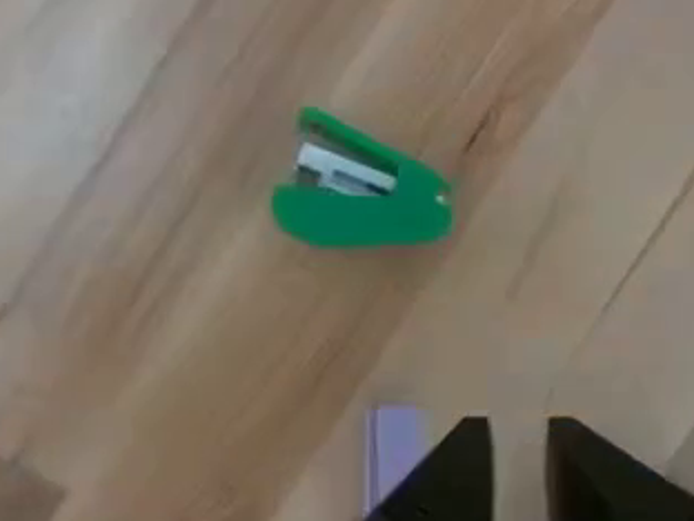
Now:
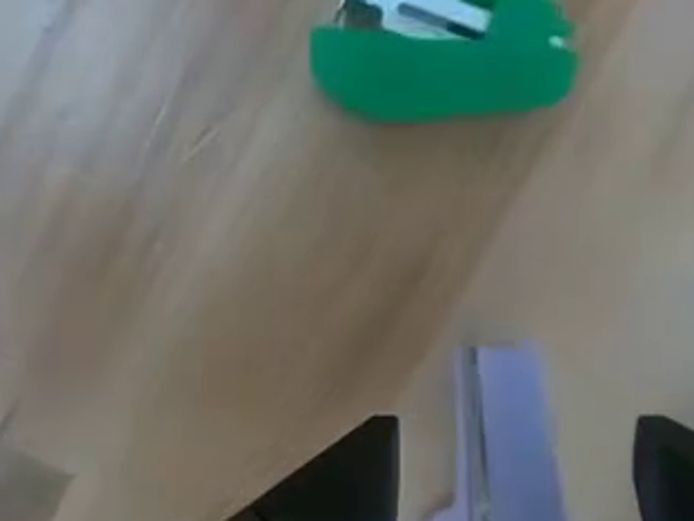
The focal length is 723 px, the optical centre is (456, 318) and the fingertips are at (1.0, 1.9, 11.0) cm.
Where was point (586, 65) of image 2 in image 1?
[465, 211]
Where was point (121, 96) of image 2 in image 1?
[137, 217]
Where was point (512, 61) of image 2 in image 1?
[409, 210]
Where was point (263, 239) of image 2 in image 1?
[228, 322]
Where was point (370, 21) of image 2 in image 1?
[313, 181]
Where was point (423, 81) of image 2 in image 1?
[348, 221]
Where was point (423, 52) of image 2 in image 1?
[348, 202]
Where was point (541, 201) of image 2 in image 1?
[431, 305]
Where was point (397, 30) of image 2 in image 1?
[331, 187]
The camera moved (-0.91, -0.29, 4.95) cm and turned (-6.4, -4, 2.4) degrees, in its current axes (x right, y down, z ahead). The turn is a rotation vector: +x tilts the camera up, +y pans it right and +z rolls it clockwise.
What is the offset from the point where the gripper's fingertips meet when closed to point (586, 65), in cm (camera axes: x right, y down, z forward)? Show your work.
Match in image 1: (465, 211)
Lens distortion: small
Without the rotation = (465, 211) rotated by (6.4, 4, -2.4) degrees = (510, 125)
Shift in x = 510 - 586 = -76 px
Pixels from centre = 510 - 456 = 54 px
Depth = (focal length · move right - pixels from centre · move ahead) / shift = (723 · (-0.91) - 54 · 4.95) / (-76) = (-657.93 - 267.3) / (-76) = -925.23 / (-76) = 12.2 cm
Right of the camera = (x - centre x) · depth / focal length = (586 - 456) · 12.2 / 723 = 2.2 cm
Down from the camera = (y - centre y) · depth / focal length = (65 - 318) · 12.2 / 723 = -4.3 cm
From the fingertips = (right, down, depth) - fingertips = (2.2, -4.3, 12.2) - (1.0, 1.9, 11.0) = (1.2, -6.2, 1.2) cm
Between the fingers? no
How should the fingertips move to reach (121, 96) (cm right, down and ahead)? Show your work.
Match in image 1: (137, 217)
Lens distortion: small
Without the rotation = (137, 217) rotated by (6.4, 4, -2.4) degrees = (184, 150)
Shift in x = 184 - 121 = 63 px
Pixels from centre = 184 - 456 = -272 px
Depth = (focal length · move right - pixels from centre · move ahead) / shift = (723 · (-0.91) - (-272) · 4.95) / 63 = (-657.93 - (-1346.4)) / 63 = 688.47 / 63 = 10.9 cm
Right of the camera = (x - centre x) · depth / focal length = (121 - 456) · 10.9 / 723 = -5.1 cm
Down from the camera = (y - centre y) · depth / focal length = (96 - 318) · 10.9 / 723 = -3.3 cm
From the fingertips = (right, down, depth) - fingertips = (-5.1, -3.3, 10.9) - (1.0, 1.9, 11.0) = (-6.1, -5.2, -0.1) cm
Between the fingers? no
